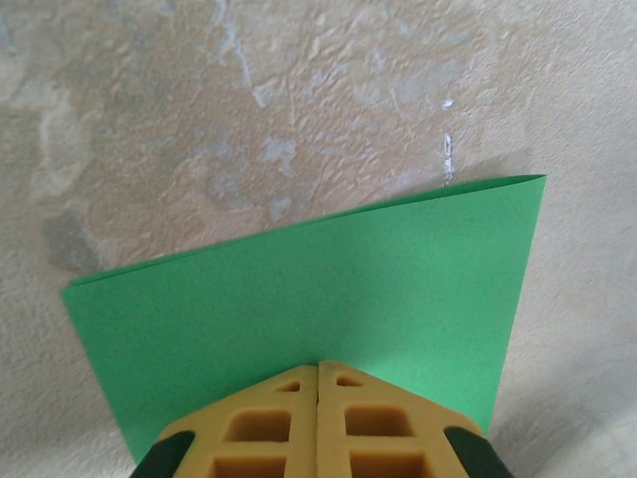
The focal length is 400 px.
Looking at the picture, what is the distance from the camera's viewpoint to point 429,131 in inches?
3.13

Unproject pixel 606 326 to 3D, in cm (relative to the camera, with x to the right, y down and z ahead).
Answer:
(10.5, 3.2, 14.6)

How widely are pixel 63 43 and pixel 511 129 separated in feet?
0.277

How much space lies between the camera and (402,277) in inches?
3.57

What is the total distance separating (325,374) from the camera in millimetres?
84

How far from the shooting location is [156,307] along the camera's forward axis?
6.9 centimetres

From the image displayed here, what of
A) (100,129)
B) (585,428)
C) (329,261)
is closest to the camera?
(100,129)

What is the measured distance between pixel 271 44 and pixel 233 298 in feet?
0.145

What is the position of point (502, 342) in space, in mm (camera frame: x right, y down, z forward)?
(54, 31, 119)

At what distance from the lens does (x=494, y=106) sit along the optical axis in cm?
8.4

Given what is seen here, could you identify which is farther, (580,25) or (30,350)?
(580,25)

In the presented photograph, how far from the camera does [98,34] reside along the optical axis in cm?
5.1

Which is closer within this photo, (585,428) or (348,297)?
(348,297)

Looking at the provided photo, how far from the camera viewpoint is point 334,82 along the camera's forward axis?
67 mm

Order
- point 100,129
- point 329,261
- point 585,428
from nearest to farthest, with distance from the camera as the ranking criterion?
1. point 100,129
2. point 329,261
3. point 585,428

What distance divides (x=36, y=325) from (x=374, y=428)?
6.0 centimetres

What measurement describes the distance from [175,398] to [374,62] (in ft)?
0.240

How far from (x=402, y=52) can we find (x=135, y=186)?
0.050m

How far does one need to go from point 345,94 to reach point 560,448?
186 mm

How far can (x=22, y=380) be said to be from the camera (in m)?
0.065

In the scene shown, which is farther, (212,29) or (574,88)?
(574,88)

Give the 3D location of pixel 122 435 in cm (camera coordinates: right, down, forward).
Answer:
(-3.9, 3.8, 7.8)

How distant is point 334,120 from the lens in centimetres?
7.0
